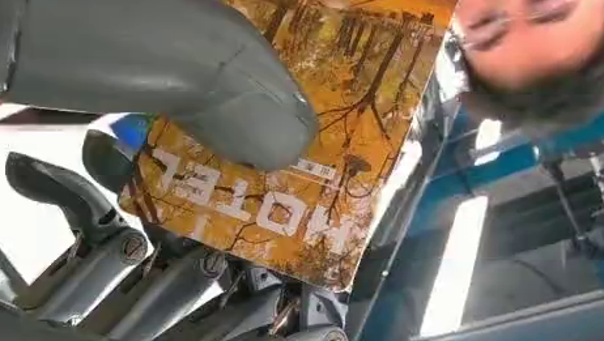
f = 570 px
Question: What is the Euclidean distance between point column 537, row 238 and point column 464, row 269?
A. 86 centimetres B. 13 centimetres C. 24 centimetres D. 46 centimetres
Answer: D. 46 centimetres

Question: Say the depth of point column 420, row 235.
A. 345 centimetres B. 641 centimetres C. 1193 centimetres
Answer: A. 345 centimetres

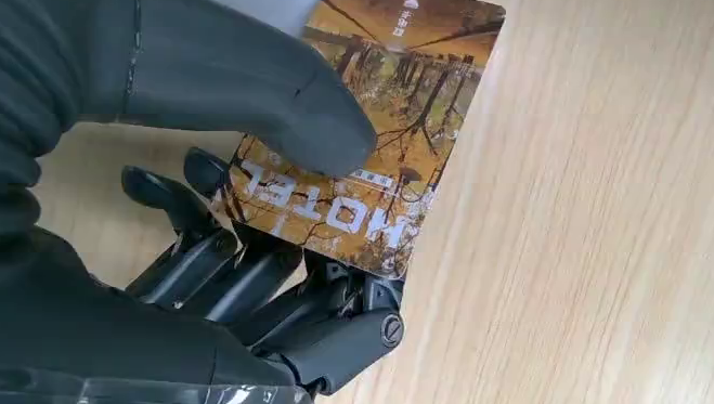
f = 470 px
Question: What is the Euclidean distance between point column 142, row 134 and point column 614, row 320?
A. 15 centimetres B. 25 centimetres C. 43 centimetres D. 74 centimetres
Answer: B. 25 centimetres

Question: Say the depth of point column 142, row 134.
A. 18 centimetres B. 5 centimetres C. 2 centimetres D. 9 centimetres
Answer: A. 18 centimetres

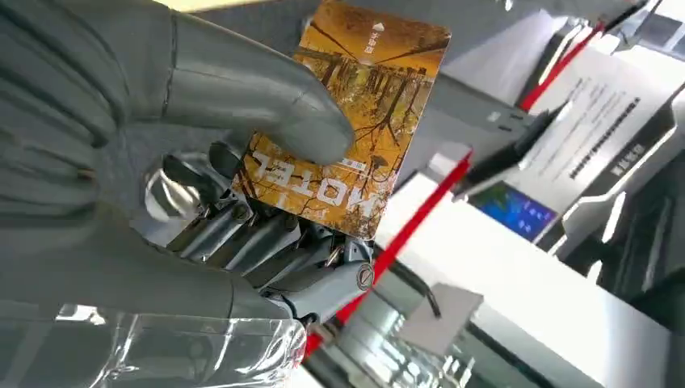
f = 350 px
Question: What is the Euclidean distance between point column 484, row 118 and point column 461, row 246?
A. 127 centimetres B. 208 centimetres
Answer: B. 208 centimetres

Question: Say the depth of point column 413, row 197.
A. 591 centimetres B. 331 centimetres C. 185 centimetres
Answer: B. 331 centimetres

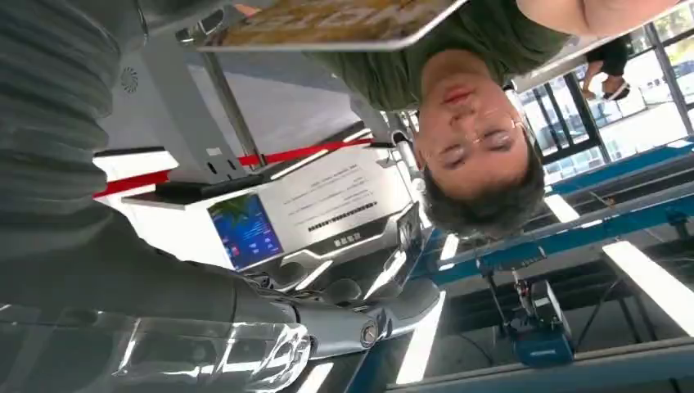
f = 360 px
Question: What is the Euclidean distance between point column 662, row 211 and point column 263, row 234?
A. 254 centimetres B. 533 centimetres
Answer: B. 533 centimetres

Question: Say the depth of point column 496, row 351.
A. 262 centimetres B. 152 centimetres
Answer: A. 262 centimetres

